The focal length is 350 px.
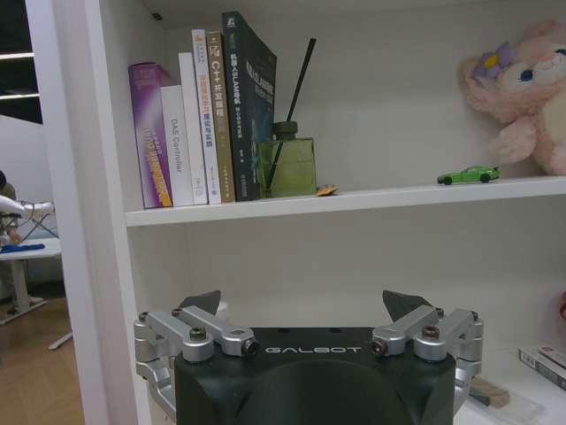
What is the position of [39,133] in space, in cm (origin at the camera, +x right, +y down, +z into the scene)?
(-292.5, -100.4, 413.6)

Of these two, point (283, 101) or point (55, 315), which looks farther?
point (55, 315)

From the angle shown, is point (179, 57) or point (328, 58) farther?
point (328, 58)

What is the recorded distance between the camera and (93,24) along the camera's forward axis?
0.421m

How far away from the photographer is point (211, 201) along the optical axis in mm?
494

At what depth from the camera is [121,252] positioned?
1.475ft

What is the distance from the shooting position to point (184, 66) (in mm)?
475

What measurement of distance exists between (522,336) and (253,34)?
2.474ft

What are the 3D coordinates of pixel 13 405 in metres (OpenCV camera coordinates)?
(-1.478, 1.033, 1.899)

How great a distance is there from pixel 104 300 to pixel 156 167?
37.4cm

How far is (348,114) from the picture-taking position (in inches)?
25.94

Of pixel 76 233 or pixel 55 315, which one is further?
pixel 55 315

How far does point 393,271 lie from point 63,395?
214.1 cm

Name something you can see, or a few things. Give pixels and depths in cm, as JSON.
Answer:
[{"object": "tiny green toy car", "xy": [468, 174], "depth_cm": 49.6}, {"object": "reed diffuser", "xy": [287, 164], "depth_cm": 54.6}]

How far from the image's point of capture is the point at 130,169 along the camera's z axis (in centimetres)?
47.3

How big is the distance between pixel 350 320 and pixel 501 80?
51.3 centimetres

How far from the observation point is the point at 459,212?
671 mm

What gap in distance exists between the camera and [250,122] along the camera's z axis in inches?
19.82
